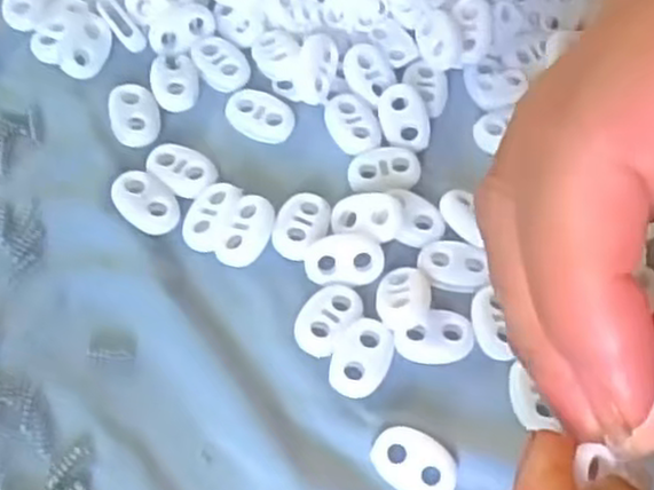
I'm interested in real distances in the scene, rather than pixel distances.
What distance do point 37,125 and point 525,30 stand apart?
16.4cm

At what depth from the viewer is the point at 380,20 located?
0.283 m

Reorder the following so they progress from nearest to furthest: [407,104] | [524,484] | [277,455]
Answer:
[524,484], [277,455], [407,104]

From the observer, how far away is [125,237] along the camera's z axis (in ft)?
0.810

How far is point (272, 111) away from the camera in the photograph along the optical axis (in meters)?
0.270

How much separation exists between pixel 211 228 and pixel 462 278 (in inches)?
2.90

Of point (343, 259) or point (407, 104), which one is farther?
point (407, 104)

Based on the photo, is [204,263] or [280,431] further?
[204,263]

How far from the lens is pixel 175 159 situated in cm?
26.1

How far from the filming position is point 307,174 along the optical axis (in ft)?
0.851

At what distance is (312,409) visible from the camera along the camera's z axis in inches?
8.80

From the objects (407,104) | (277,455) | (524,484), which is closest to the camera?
(524,484)

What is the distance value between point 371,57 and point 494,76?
0.041 m

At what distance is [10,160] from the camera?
0.868 ft

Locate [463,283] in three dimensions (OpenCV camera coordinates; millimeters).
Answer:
(39, 11, 239)

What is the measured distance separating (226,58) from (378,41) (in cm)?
5.1

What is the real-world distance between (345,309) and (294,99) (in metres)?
0.078

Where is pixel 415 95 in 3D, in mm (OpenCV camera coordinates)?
(28, -48, 268)

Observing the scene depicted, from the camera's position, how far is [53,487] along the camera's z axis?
21.4 centimetres

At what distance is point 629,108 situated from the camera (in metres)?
0.108

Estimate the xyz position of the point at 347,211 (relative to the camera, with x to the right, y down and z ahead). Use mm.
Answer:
(6, -10, 250)

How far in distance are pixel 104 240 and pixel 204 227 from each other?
0.029 metres

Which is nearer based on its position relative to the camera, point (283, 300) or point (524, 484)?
point (524, 484)
